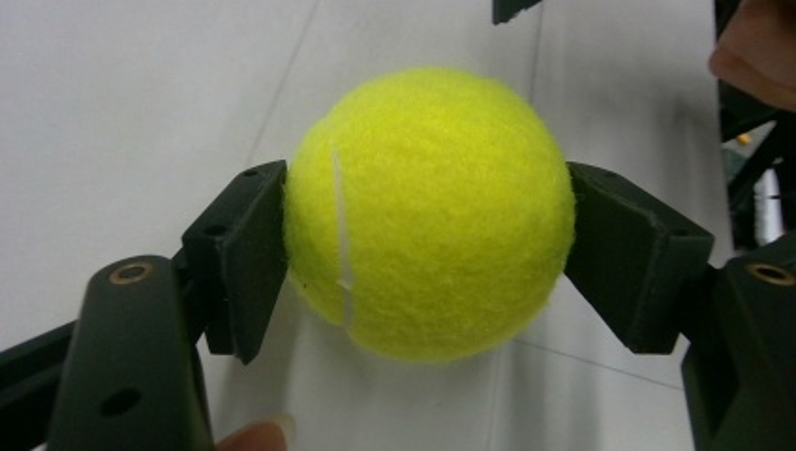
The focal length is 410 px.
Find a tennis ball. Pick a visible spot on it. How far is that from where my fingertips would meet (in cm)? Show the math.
Where the fingertips would meet: pixel (416, 207), depth ≈ 10.8 cm
Tennis ball: pixel (428, 202), depth ≈ 7.0 cm
Forward = object depth - fingertip depth = 7.0 - 10.8 = -3.8 cm
Right of the fingertips ≈ 0.1 cm
Down from the fingertips ≈ 0.1 cm
Straight-line distance = √(forward² + right² + down²) = √((-3.8)² + 0.1² + 0.1²) = 3.8 cm
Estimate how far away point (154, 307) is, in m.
0.061
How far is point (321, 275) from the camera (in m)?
0.081
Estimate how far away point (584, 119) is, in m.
0.178
